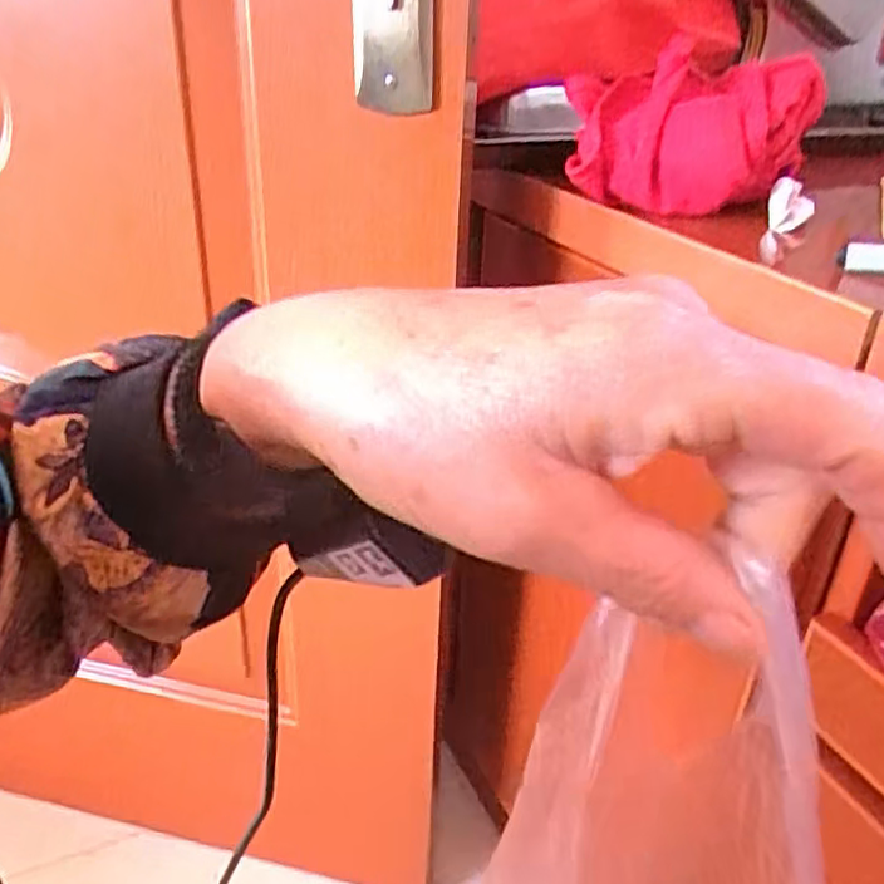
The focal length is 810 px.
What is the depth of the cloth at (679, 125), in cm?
51.4
